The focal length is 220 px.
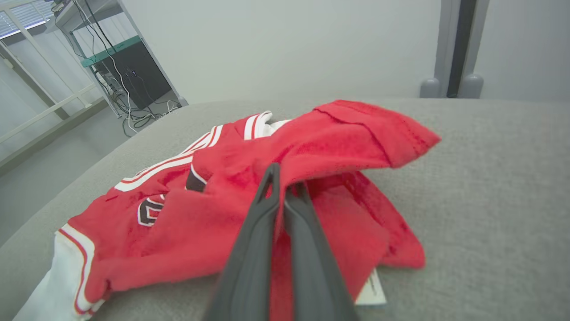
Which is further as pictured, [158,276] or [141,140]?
[141,140]

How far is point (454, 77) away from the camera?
0.50 metres

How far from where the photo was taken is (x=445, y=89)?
0.52m

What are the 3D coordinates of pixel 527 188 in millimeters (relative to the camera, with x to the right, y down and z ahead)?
(166, 21, 139)

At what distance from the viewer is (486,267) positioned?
0.11 meters

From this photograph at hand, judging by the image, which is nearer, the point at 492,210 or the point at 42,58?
the point at 492,210

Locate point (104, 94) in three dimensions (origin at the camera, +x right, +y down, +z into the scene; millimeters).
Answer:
(-1524, -537, 1805)

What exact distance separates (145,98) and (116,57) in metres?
0.36

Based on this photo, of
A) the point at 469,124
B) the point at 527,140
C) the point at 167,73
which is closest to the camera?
the point at 527,140

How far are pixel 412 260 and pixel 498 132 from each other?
6.16 inches

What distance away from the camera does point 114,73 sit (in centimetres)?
166.0

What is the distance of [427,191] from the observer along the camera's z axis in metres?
0.16

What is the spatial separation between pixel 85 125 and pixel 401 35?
252.6cm

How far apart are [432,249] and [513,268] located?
0.04 metres

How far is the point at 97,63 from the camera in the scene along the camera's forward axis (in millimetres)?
1557

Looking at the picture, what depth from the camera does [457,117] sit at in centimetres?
21.8

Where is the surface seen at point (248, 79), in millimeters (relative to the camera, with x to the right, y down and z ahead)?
(-126, -281, 780)

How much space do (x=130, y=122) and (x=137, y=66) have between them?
1.563 ft

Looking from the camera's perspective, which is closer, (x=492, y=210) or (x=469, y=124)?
(x=492, y=210)

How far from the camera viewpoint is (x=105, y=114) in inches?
80.05

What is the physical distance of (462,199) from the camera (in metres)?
0.15

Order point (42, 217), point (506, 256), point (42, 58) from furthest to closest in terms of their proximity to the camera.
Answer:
point (42, 58), point (42, 217), point (506, 256)
